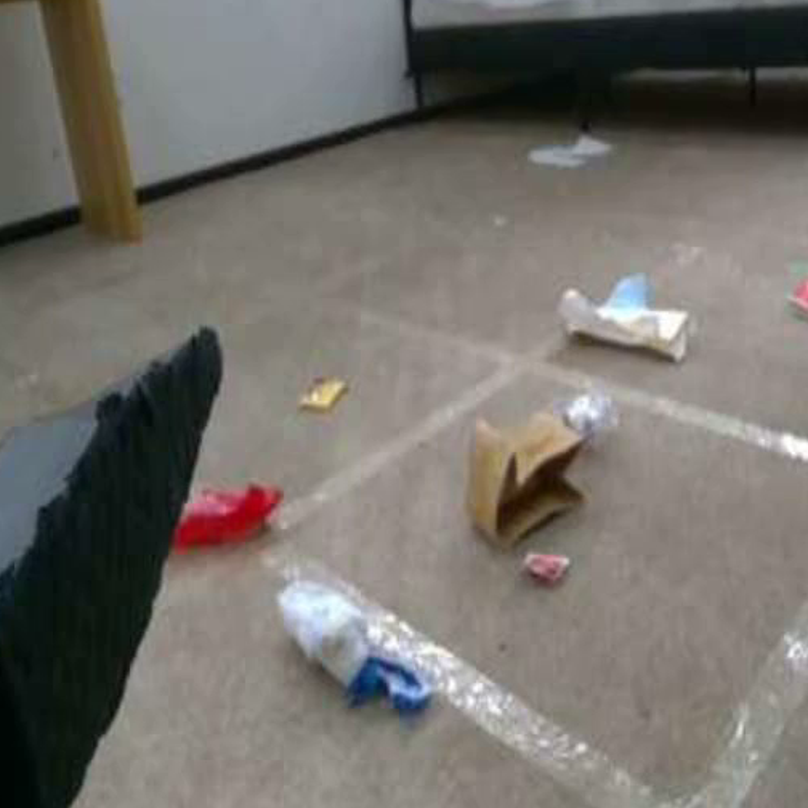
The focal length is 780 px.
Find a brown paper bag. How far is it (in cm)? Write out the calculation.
Position in the image: (515, 480)
Opposite edges: (468, 479), (565, 479)
Apparent span = 565 - 468 = 97 px
Real span: about 12.5 cm
Distance from the camera = focal length * real span / apparent span = 780 * 12.5 / 97 = 100.5 cm
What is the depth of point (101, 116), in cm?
230.4
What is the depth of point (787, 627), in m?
0.761
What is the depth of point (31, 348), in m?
1.680
